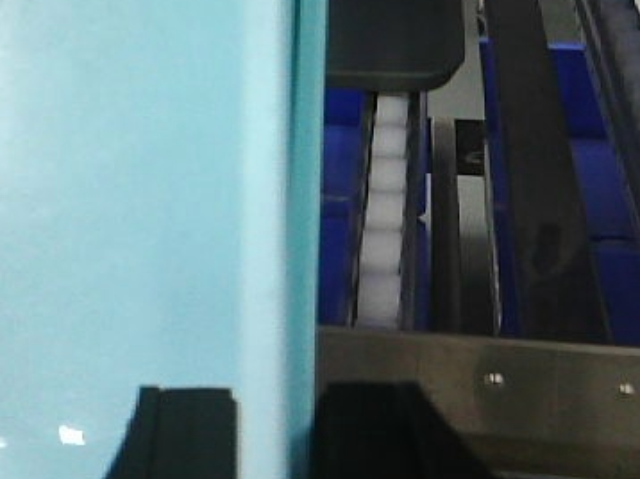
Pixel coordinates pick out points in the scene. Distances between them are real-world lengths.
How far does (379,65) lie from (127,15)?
408 millimetres

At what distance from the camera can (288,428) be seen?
0.101 meters

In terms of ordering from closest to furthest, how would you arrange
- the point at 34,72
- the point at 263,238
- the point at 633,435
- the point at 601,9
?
the point at 263,238 → the point at 34,72 → the point at 633,435 → the point at 601,9

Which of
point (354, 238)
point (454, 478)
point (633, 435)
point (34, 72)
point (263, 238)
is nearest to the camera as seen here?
point (454, 478)

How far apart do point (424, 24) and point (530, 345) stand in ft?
0.996

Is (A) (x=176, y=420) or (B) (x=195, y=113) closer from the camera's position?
(A) (x=176, y=420)

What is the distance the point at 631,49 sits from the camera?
0.663 m

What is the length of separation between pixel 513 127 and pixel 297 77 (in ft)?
1.436

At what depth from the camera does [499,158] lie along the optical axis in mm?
542

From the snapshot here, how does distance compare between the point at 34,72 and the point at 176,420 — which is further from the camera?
the point at 34,72

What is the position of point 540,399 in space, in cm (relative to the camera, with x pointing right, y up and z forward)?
(9.8, -7.1, 40.5)

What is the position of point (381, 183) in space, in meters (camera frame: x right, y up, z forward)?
(0.038, 0.035, 0.541)

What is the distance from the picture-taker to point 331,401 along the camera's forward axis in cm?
10.6

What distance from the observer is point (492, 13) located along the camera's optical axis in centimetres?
67.6

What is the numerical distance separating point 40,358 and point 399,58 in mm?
439

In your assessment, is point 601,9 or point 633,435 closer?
point 633,435

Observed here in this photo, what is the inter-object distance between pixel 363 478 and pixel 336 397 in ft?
0.048

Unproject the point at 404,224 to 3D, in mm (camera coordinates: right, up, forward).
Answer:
(50, 9, 524)

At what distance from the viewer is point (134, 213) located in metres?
0.201

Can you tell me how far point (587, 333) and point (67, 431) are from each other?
0.296 metres

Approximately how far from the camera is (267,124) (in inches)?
5.28

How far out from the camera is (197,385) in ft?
0.676

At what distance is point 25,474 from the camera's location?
207 mm
